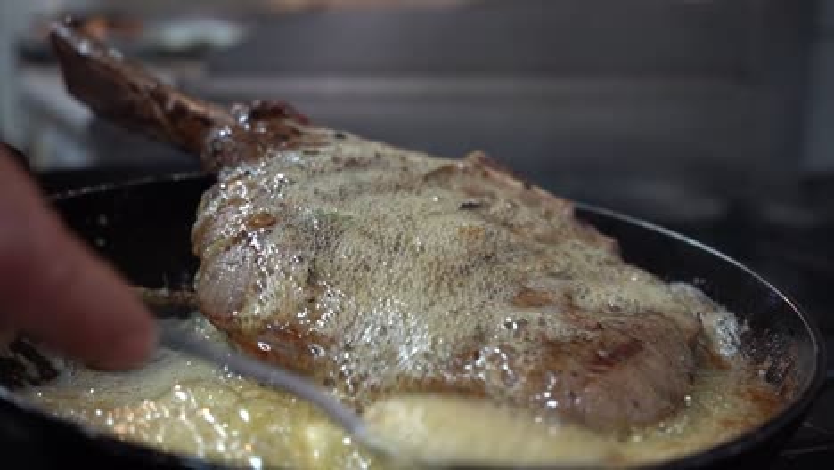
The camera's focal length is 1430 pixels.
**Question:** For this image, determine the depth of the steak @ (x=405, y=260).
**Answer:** Around 20.3 inches.

